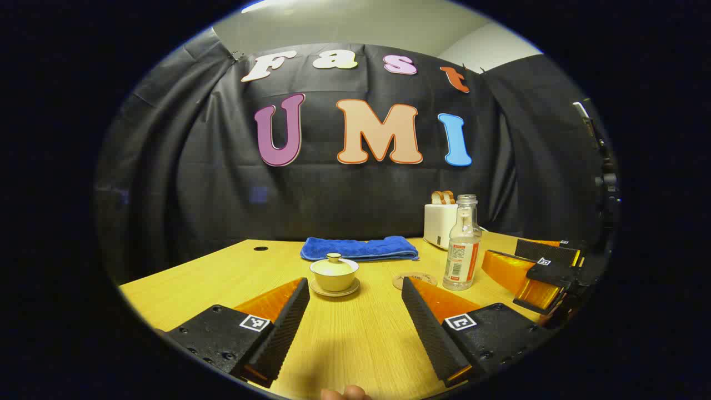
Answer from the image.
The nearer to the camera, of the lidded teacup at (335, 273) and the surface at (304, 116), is the lidded teacup at (335, 273).
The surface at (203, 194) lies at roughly 540 mm from the camera.
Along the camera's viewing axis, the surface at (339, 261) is 286 mm out.
